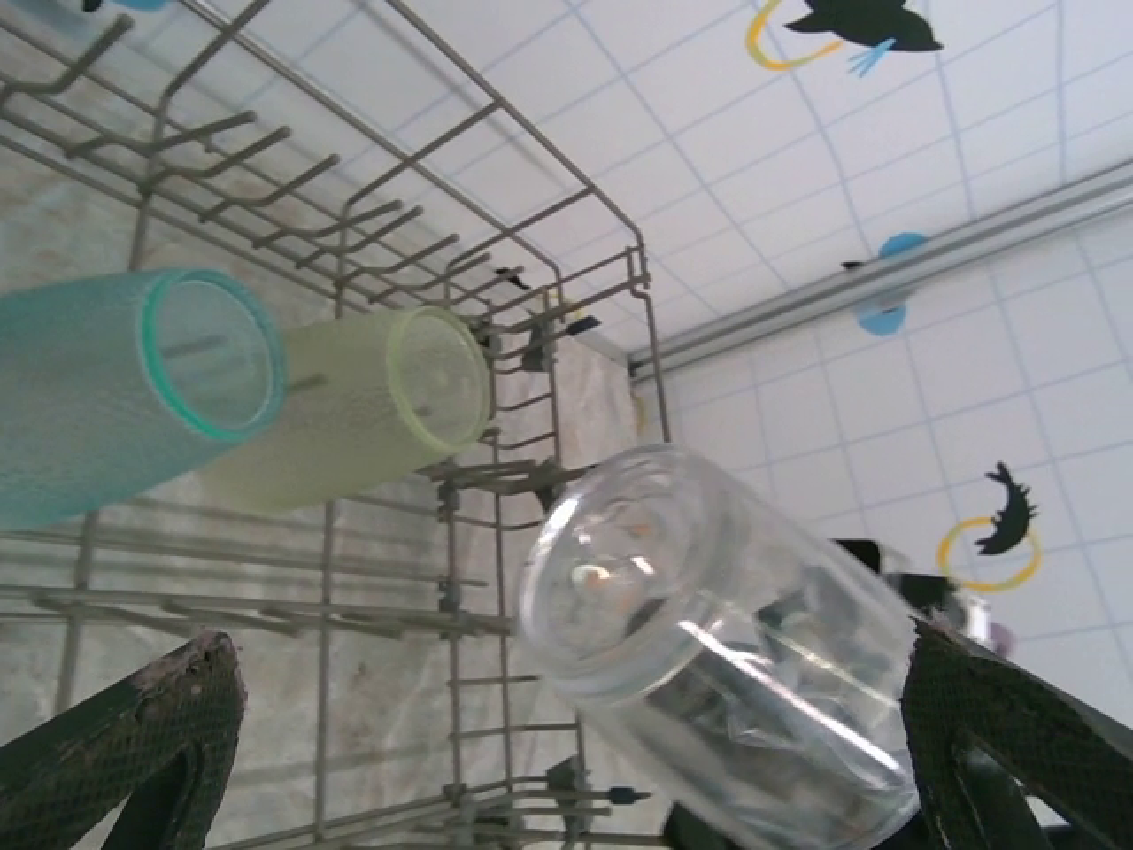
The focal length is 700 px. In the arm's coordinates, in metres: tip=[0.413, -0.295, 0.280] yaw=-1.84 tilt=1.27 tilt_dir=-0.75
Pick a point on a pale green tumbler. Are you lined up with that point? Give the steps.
Pale green tumbler: pixel (354, 425)
Where the gripper would land if lowered straight down: left of the picture
Offset right in the picture ≈ 0.055 m
Offset up in the picture ≈ 0.110 m
Picture right, in the arm's axes = (cos(yaw), sin(yaw)) = (cos(-1.84), sin(-1.84)) = (-0.266, -0.964)
Picture up, in the arm's axes = (-sin(yaw), cos(yaw)) = (0.964, -0.266)
Move = offset right × picture right + offset up × picture up = 0.055 × (-0.266, -0.964) + 0.110 × (0.964, -0.266) = (0.091, -0.082) m
Target = tip + move = (0.413, -0.295) + (0.091, -0.082) = (0.504, -0.377) m
Distance to move = √(0.091² + (-0.082)²) = 0.122 m
Lined up (within 0.02 m)? 0.122 ≥ 0.02, so no
